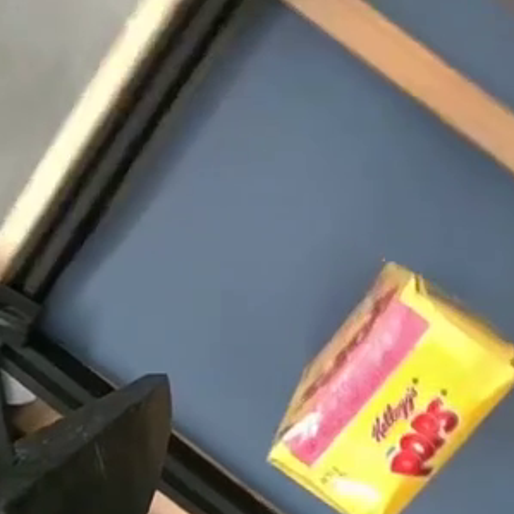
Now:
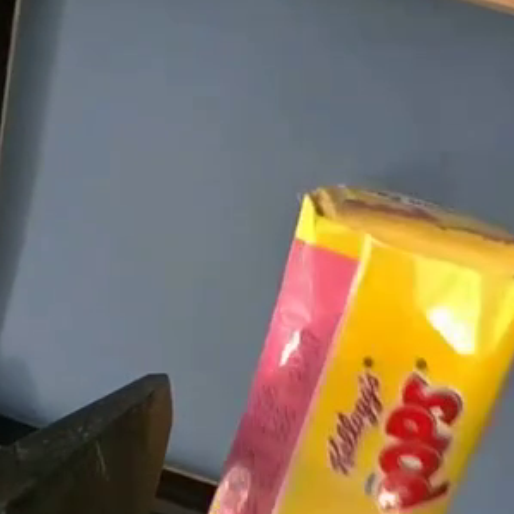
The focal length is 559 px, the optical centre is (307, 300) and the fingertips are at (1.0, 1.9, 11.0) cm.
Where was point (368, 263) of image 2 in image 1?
[435, 327]
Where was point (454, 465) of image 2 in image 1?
[443, 457]
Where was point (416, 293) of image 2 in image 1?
[455, 352]
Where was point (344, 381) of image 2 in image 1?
[398, 386]
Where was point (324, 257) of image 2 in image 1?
[412, 315]
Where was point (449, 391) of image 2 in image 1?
[453, 413]
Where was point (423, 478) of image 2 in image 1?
[421, 460]
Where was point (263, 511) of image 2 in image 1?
[318, 449]
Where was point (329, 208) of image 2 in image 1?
[423, 290]
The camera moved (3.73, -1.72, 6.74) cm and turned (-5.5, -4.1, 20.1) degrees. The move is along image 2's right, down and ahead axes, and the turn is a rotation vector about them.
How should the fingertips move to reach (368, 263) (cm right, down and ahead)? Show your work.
Same point in image 1: (435, 327)
Lens distortion: small
Without the rotation = (435, 327) rotated by (5.5, 4.1, -20.1) degrees = (470, 221)
Parallax in x = 470 - 368 = 102 px
Pixels from centre = 470 - 307 = 163 px
Depth = (focal length * move right - pixels from centre * move ahead) / parallax = (559 * 3.73 - 163 * 6.74) / 102 = (2085.07 - 1098.62) / 102 = 986.45 / 102 = 9.7 cm
Right of the camera = (x - centre x) * depth / focal length = (368 - 307) * 9.7 / 559 = 1.1 cm
Down from the camera = (y - centre y) * depth / focal length = (263 - 300) * 9.7 / 559 = -0.6 cm
From the fingertips = (right, down, depth) - fingertips = (1.1, -0.6, 9.7) - (1.0, 1.9, 11.0) = (0.1, -2.5, -1.3) cm
Between the fingers? no
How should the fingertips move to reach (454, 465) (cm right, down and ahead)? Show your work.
Same point in image 1: (443, 457)
Lens distortion: small
Without the rotation = (443, 457) rotated by (5.5, 4.1, -20.1) degrees = (520, 341)
Parallax in y = 341 - 465 = -124 px
Pixels from centre = 341 - 300 = 41 px
Depth = (focal length * move down - pixels from centre * move ahead) / parallax = (559 * (-1.72) - 41 * 6.74) / (-124) = (-961.48 - 276.34) / (-124) = -1237.82 / (-124) = 10.0 cm
Right of the camera = (x - centre x) * depth / focal length = (454 - 307) * 10.0 / 559 = 2.6 cm
Down from the camera = (y - centre y) * depth / focal length = (465 - 300) * 10.0 / 559 = 3.0 cm
From the fingertips = (right, down, depth) - fingertips = (2.6, 3.0, 10.0) - (1.0, 1.9, 11.0) = (1.6, 1.1, -1.0) cm
Between the fingers? yes
